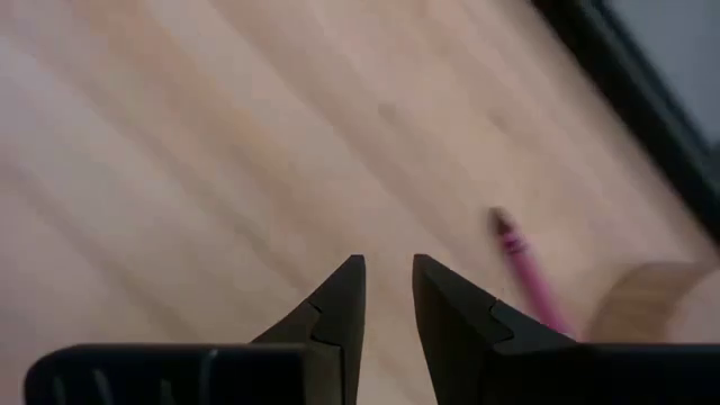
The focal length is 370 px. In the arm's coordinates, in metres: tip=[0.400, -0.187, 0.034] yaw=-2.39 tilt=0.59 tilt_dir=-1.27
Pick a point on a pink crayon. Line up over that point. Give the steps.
Pink crayon: at (525, 268)
Going straight down, the gripper lands at: (356, 266)
Offset right in the picture: about 0.084 m
Offset up in the picture: about -0.001 m
Picture right, in the arm's axes = (cos(yaw), sin(yaw)) = (cos(-2.39), sin(-2.39)) = (-0.731, -0.683)
Picture up, in the arm's axes = (-sin(yaw), cos(yaw)) = (0.683, -0.731)
Move = offset right * picture right + offset up * picture up = 0.084 * (-0.731, -0.683) + (-0.001) * (0.683, -0.731) = (-0.062, -0.057) m
Goal = tip + move = (0.400, -0.187) + (-0.062, -0.057) = (0.338, -0.244) m
Length of the move = sqrt((-0.062)^2 + (-0.057)^2) = 0.084 m
Lined up already (within 0.02 m)? 0.084 >= 0.02, so no
